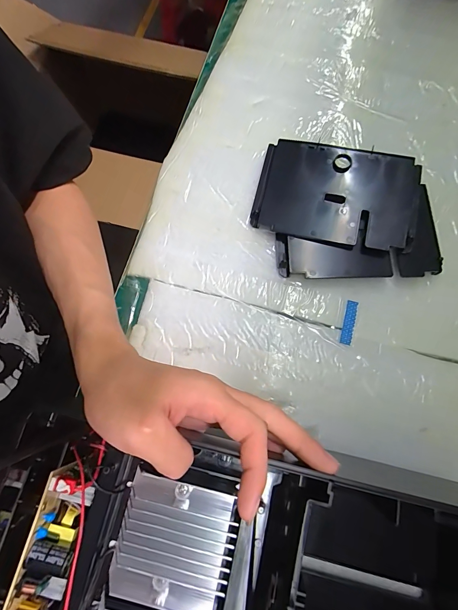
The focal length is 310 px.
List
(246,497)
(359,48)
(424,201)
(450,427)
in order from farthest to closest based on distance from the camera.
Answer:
(359,48) → (424,201) → (450,427) → (246,497)

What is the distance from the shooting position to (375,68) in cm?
41.7

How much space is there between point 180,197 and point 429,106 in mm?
352

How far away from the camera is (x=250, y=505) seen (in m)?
0.17

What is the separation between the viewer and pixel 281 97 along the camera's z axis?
419 mm

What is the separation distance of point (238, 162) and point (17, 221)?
0.26 metres

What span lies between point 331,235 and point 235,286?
0.400 feet

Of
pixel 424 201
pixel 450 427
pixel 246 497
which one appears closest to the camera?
pixel 246 497

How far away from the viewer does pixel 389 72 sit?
41.4cm

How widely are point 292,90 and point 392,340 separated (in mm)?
358

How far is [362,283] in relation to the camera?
0.34 metres

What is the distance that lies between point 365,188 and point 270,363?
231 mm

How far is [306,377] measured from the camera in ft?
1.08

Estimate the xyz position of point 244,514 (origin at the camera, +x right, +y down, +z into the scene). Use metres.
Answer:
(0.008, 0.107, 0.164)

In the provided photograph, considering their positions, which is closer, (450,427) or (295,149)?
(450,427)

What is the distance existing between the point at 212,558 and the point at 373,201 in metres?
0.36

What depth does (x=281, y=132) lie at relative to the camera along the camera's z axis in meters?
0.40

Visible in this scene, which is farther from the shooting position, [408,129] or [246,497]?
[408,129]

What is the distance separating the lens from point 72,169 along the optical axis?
0.993 ft

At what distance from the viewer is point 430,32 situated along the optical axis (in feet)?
1.38

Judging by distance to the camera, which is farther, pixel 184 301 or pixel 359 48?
pixel 359 48

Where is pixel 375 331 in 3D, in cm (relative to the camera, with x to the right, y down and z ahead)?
(15.8, 2.8, 33.3)

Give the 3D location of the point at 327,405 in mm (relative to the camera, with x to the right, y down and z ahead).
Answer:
(102, 103, 323)
